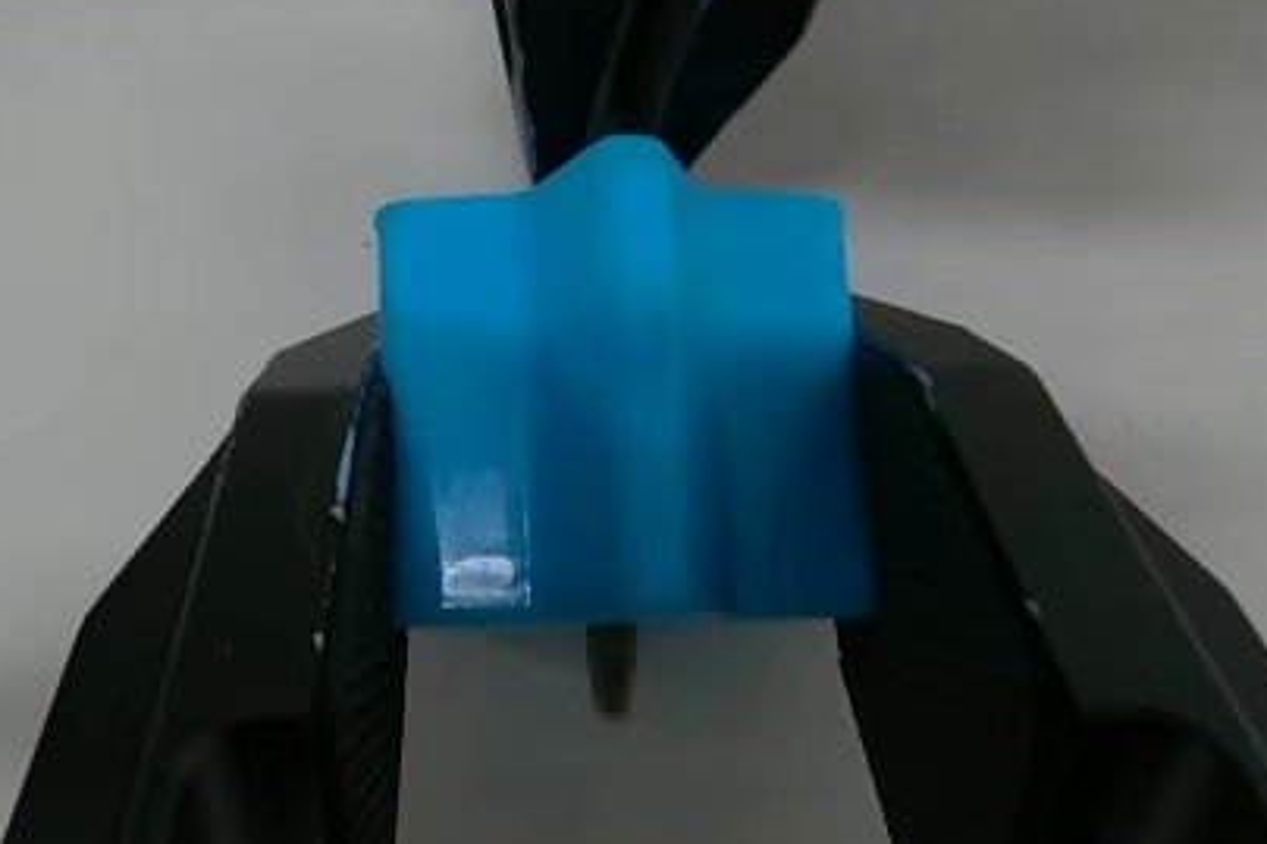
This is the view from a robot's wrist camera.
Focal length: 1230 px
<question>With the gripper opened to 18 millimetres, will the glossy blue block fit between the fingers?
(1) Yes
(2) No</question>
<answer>2</answer>
